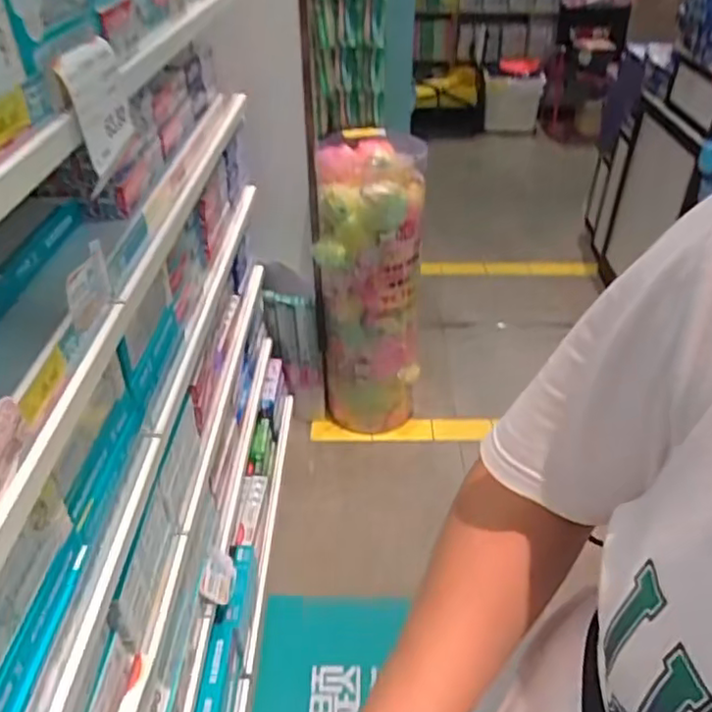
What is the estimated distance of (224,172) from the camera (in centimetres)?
136.4

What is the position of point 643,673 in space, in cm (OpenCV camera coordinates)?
(11.9, 13.2, 26.5)

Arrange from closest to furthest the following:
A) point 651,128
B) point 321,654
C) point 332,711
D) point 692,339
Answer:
point 692,339, point 332,711, point 321,654, point 651,128

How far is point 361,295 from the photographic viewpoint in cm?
177.3

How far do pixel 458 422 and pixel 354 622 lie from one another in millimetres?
768

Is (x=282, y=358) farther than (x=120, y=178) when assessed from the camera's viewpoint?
Yes

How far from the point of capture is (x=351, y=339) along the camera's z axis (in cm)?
201.7

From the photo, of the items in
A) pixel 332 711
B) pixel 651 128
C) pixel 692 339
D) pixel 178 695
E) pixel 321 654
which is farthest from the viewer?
pixel 651 128

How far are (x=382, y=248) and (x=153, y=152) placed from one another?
30.50 inches

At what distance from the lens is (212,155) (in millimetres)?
1283

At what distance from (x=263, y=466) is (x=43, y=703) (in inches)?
41.54

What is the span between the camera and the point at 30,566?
604 mm

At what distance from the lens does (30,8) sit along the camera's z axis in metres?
0.607

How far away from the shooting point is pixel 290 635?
162.3cm

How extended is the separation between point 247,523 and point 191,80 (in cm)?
98.6

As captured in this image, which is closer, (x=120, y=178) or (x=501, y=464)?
(x=501, y=464)

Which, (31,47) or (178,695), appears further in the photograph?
(178,695)

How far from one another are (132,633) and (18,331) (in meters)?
0.425

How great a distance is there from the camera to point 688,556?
251 mm

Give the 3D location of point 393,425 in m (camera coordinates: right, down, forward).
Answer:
(0.125, 0.230, 2.124)

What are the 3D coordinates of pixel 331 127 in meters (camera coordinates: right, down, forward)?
(-0.070, -0.663, 1.851)

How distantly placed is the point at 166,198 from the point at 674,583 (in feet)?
3.096

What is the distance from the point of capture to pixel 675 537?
0.259m
